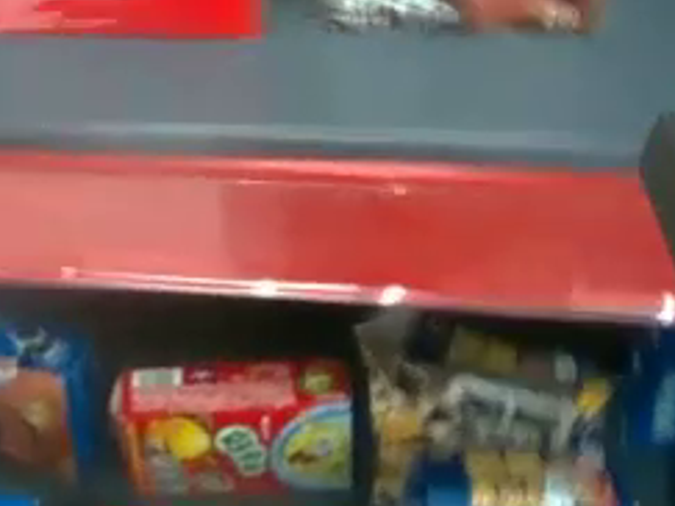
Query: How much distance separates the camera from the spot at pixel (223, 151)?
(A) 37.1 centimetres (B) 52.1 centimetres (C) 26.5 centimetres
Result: (C) 26.5 centimetres
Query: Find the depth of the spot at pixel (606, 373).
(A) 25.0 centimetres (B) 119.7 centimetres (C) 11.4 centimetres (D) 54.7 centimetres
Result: (D) 54.7 centimetres
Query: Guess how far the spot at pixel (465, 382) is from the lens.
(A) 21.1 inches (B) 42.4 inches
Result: (A) 21.1 inches
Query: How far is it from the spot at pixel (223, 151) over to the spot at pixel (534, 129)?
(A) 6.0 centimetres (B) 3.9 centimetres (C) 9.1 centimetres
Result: (C) 9.1 centimetres
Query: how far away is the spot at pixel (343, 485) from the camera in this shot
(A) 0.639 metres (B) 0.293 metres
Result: (A) 0.639 metres
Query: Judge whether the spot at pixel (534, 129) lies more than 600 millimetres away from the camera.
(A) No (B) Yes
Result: (A) No
